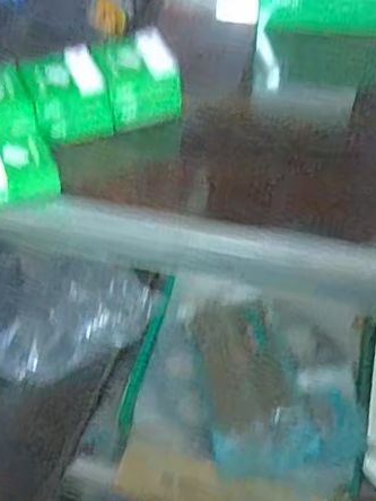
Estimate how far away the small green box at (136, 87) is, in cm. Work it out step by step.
Edges: (134, 33), (160, 123)
Real size ≈ 6.0 cm
Apparent size = √((160 - 134)² + (123 - 33)²) = 94 px
Focal length ≈ 650 px
Depth = focal length · real size / apparent size = 650 · 6.0 / 94 = 41.5 cm
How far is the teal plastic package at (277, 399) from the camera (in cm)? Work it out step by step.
Edges: (271, 303), (271, 477)
Real size ≈ 17.9 cm
Apparent size = 477 - 303 = 174 px
Depth = focal length · real size / apparent size = 650 · 17.9 / 174 = 66.9 cm
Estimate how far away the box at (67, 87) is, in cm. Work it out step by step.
Edges: (55, 52), (84, 140)
Real size ≈ 5.9 cm
Apparent size = √((84 - 55)² + (140 - 52)²) = 93 px
Depth = focal length · real size / apparent size = 650 · 5.9 / 93 = 41.2 cm
